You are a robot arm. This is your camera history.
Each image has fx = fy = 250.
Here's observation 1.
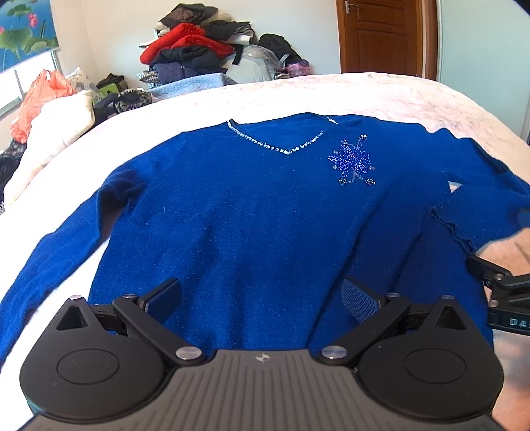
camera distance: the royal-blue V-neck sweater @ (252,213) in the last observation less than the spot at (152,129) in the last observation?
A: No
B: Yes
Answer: B
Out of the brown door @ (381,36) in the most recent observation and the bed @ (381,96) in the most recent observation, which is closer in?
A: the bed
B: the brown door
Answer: A
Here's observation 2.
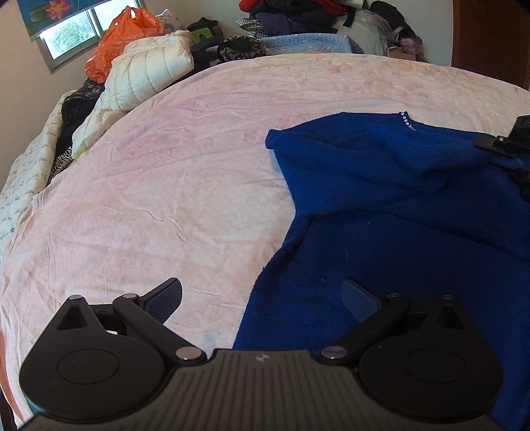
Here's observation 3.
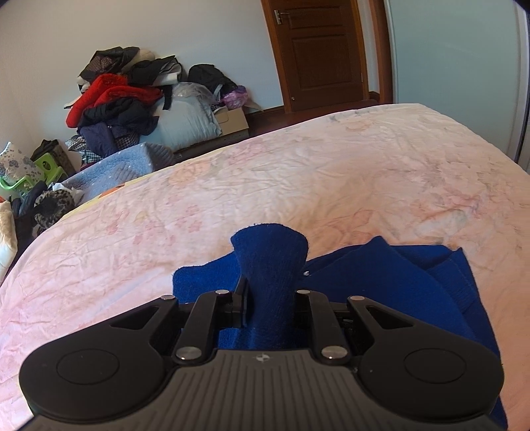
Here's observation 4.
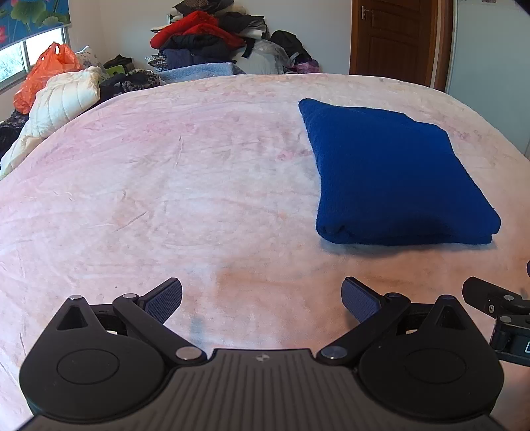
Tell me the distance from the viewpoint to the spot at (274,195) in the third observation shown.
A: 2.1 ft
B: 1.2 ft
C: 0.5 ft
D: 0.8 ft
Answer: B
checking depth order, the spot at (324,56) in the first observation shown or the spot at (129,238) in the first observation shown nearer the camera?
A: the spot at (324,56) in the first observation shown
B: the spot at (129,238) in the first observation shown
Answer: B
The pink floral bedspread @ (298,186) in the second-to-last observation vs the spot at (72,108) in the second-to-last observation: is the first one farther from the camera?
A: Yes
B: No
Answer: B
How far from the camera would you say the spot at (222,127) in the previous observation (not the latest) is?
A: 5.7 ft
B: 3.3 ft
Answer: A
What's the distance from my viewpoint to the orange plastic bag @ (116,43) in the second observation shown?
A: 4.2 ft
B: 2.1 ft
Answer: B
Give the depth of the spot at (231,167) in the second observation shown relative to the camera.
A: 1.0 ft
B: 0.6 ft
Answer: A
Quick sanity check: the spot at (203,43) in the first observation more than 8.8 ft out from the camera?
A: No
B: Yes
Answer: A
